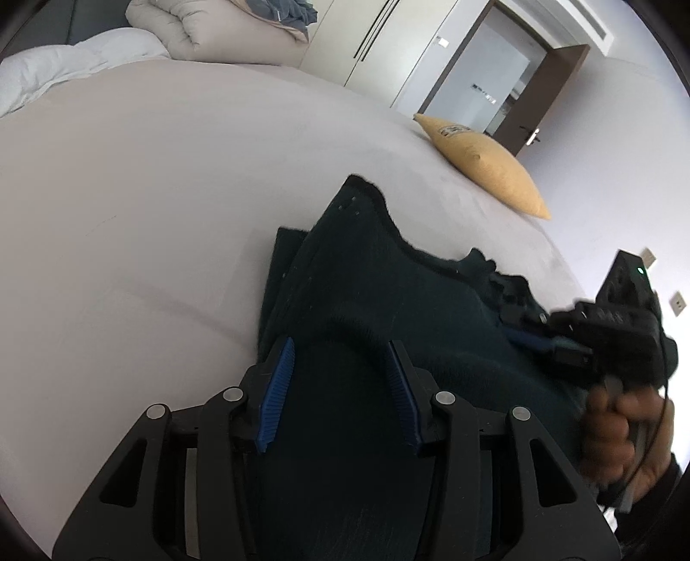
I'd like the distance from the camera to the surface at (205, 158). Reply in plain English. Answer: In this image, the depth of the surface at (205, 158) is roughly 0.186 m.
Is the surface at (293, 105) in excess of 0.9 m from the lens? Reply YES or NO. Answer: NO
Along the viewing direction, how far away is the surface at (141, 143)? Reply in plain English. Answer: The distance between the lens and the surface at (141, 143) is 0.164 m.
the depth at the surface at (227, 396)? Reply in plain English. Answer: The z-distance from the camera to the surface at (227, 396) is 0.072 m.
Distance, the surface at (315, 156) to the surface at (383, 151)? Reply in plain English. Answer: The vector from the surface at (315, 156) to the surface at (383, 151) has a length of 0.176 m.
